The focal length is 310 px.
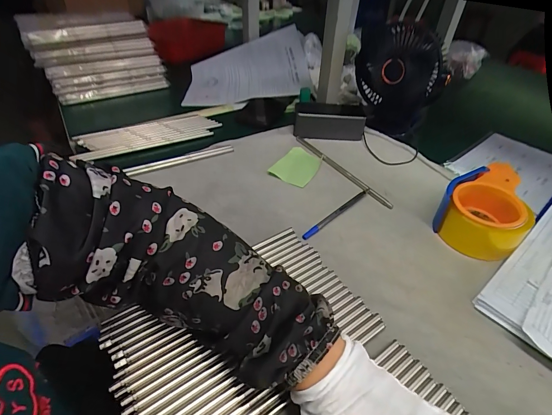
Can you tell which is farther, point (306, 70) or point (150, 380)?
point (306, 70)

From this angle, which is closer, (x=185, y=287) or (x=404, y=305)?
(x=185, y=287)

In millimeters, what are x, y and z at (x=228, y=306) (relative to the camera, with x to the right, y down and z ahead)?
(-33, 69, 219)

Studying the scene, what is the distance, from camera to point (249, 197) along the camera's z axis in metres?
0.46

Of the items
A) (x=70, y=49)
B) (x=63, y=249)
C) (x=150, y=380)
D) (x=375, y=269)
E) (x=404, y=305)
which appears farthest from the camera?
(x=70, y=49)

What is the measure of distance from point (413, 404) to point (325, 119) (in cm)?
47.8

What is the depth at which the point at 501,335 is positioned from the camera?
31.0 cm

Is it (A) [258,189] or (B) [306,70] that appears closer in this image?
(A) [258,189]

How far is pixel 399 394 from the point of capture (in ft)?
0.77

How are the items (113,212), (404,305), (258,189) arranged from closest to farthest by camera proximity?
(113,212) < (404,305) < (258,189)

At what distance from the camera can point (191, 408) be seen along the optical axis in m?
0.24

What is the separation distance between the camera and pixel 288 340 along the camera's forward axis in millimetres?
211

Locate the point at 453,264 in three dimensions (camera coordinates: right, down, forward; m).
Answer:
(0.217, 0.069, 0.381)

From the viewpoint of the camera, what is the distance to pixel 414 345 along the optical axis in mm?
294

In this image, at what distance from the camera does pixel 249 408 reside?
9.63 inches

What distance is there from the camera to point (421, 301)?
33.4 centimetres

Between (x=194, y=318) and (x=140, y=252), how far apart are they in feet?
0.21

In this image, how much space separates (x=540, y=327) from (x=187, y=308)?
0.33m

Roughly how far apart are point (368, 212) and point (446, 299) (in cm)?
14.8

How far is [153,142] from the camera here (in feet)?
1.91

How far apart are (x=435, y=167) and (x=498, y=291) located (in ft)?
0.89

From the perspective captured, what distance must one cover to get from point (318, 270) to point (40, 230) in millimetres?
260

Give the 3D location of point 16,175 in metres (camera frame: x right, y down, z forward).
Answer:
(-0.144, -0.018, 0.173)
